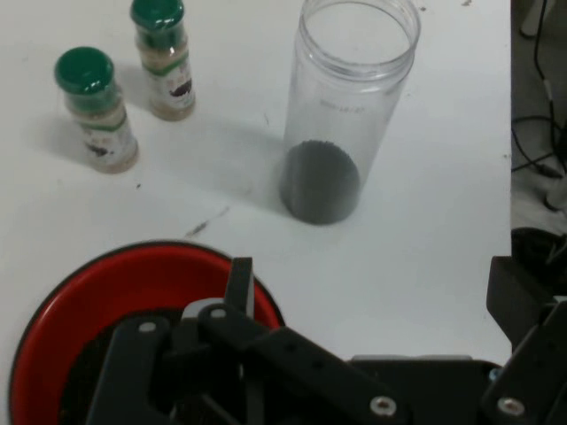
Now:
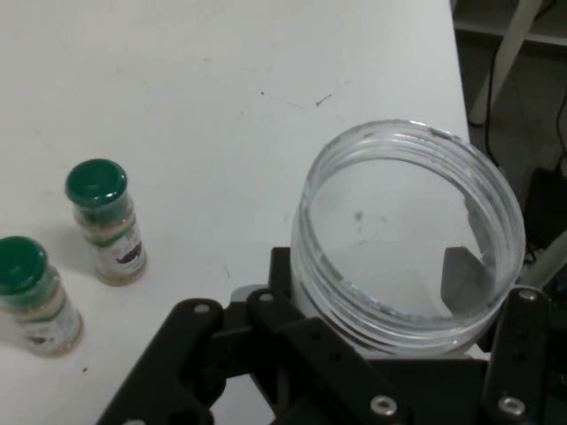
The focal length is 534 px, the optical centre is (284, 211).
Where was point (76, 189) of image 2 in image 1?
[140, 12]
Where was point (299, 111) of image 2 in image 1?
out of view
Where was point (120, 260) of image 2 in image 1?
[172, 93]
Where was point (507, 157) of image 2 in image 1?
[554, 72]
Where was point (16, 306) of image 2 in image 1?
[84, 111]
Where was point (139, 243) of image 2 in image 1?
[190, 80]
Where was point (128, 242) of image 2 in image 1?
[181, 74]
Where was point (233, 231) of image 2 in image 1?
[274, 84]
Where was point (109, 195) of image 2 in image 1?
[167, 21]
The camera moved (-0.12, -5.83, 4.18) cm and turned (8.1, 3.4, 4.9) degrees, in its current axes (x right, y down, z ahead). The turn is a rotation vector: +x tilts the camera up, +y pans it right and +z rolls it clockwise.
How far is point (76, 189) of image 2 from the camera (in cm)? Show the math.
In image 1: (140, 12)
Lens distortion: small
Without the rotation = (140, 12) rotated by (-8.1, -3.4, -4.9) degrees = (99, 105)
Parallax in y = 105 - 189 = -84 px
Pixels from centre = 105 - 211 = -106 px
Depth = (focal length * move down - pixels from centre * move ahead) / parallax = (534 * (-5.83) - (-106) * 4.18) / (-84) = (-3113.22 - (-443.08)) / (-84) = -2670.14 / (-84) = 31.8 cm
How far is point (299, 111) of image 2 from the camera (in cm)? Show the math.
In image 1: out of view, so can't triangulate
Depth by eye: about 51.9 cm
